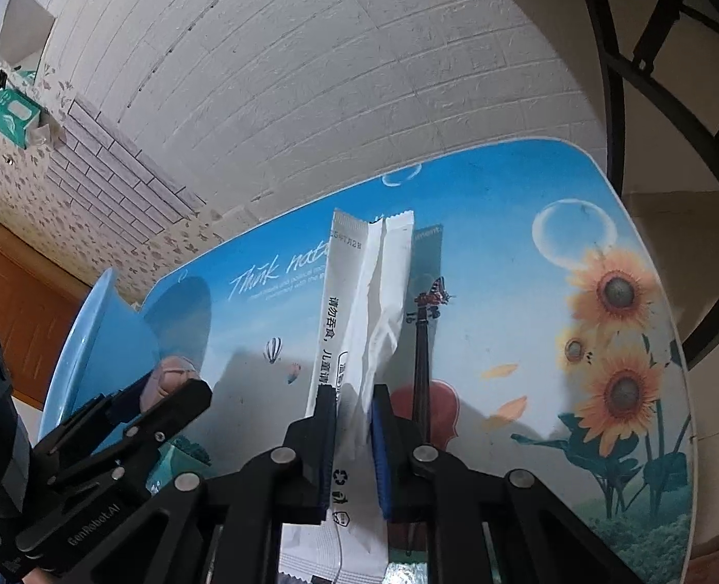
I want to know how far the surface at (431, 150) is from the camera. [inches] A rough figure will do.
25 in.
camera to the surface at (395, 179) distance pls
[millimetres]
239 mm.
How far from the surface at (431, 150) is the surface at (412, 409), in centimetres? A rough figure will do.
64 cm.
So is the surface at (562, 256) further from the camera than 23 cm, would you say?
No.
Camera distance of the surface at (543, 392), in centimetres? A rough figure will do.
11 cm.
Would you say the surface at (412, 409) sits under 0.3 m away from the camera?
Yes.
